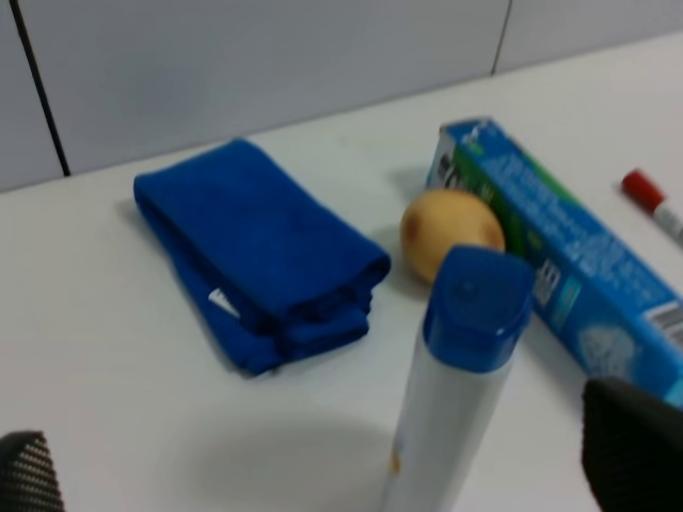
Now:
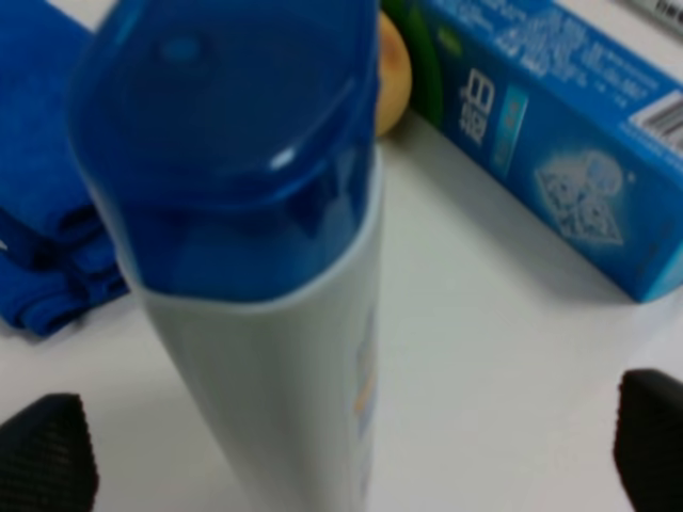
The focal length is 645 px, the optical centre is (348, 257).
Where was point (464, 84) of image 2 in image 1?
[540, 267]
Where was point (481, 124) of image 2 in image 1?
[547, 294]
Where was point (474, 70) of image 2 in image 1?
[548, 260]
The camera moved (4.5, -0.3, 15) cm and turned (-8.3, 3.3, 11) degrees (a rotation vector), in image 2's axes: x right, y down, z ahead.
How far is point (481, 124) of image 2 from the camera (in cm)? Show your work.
In image 1: (547, 294)
Lens distortion: small
Without the rotation = (547, 294) rotated by (8.3, -3.3, -11) degrees = (503, 166)
Disparity in y = 166 - 124 = 42 px
Pixels from centre = 166 - 257 = -91 px
Depth = (focal length × move down - pixels from centre × move ahead) / disparity = (645 × (-0.3) - (-91) × 15) / 42 = (-193.5 - (-1365)) / 42 = 1171.5 / 42 = 27.9 cm
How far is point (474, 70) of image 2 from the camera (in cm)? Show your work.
In image 1: (548, 260)
Lens distortion: small
Without the rotation = (548, 260) rotated by (8.3, -3.3, -11) degrees = (499, 132)
Disparity in y = 132 - 70 = 62 px
Pixels from centre = 132 - 257 = -125 px
Depth = (focal length × move down - pixels from centre × move ahead) / disparity = (645 × (-0.3) - (-125) × 15) / 62 = (-193.5 - (-1875)) / 62 = 1681.5 / 62 = 27.1 cm
